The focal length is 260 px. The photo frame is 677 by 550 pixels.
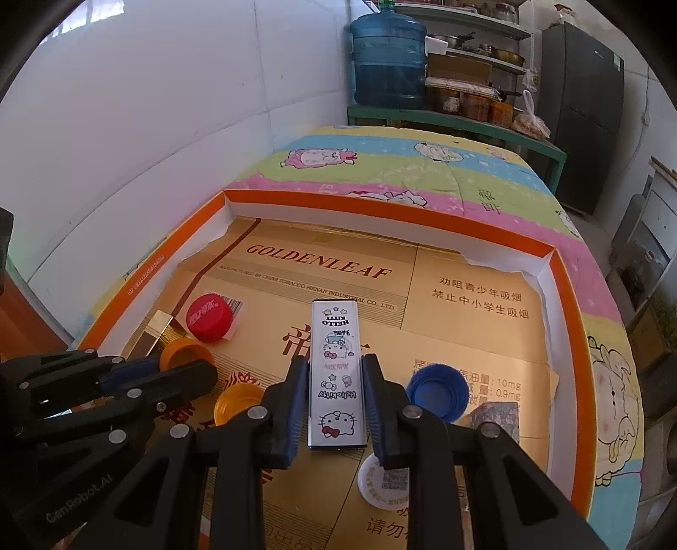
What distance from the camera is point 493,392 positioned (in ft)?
0.37

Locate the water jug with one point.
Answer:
(389,59)

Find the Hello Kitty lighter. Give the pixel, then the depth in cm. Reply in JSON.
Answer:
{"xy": [337, 376], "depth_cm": 11.5}

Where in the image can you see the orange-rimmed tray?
(567, 296)

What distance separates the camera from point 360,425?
0.337 ft

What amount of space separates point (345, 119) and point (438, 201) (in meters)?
0.71

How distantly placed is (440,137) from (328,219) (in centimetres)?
44.6

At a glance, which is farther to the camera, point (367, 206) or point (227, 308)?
point (367, 206)

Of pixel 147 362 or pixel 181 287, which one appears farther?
pixel 181 287

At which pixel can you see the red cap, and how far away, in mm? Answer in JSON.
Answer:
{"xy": [210, 317], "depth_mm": 141}

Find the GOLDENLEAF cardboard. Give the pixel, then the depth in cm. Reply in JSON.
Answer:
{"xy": [317, 266], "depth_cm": 18.5}

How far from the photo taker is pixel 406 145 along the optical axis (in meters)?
0.40

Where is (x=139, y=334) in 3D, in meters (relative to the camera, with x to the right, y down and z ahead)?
(-0.146, 0.028, 0.151)

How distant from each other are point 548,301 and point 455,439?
14.6cm

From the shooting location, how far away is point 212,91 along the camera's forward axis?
242 millimetres

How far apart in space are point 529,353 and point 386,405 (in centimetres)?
11.0

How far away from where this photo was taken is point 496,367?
12.2cm

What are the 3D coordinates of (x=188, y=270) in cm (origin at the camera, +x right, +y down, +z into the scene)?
(-11.8, -2.0, 18.4)

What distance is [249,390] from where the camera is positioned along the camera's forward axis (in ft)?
0.38

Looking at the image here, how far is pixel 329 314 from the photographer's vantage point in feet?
0.45

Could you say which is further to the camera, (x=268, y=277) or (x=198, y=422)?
(x=268, y=277)

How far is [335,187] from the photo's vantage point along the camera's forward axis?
27.6 centimetres
